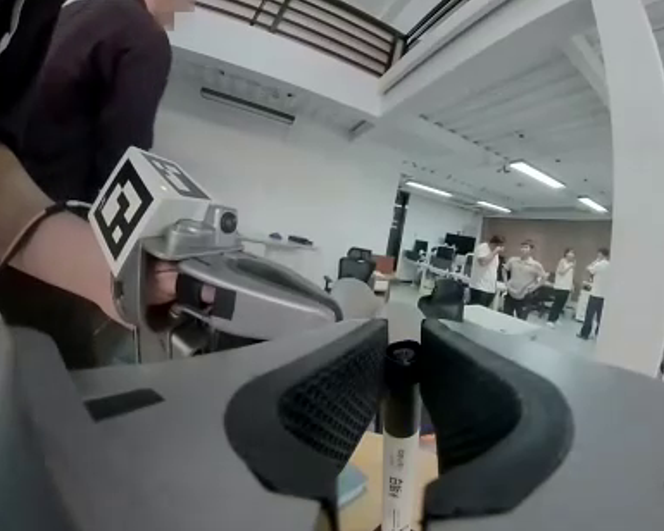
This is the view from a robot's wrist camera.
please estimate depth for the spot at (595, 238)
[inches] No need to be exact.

130in

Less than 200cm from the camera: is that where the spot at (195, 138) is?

no

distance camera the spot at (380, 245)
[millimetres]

4437mm

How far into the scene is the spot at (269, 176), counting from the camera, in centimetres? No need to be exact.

376cm

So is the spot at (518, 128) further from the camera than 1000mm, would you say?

yes

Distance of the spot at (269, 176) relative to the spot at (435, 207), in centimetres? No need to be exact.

326cm

